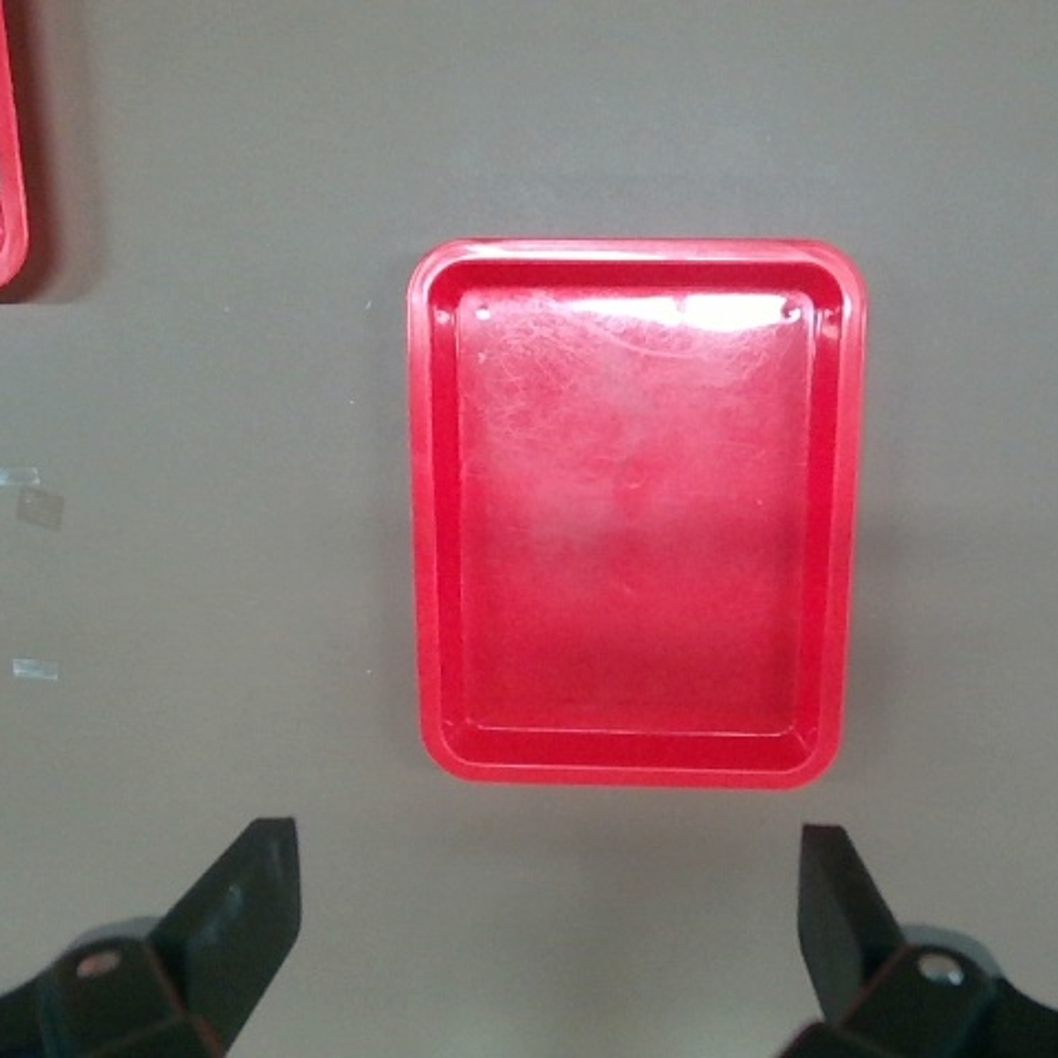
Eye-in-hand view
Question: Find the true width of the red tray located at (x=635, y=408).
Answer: around 10.3 inches

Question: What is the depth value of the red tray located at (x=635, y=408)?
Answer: around 20.8 inches

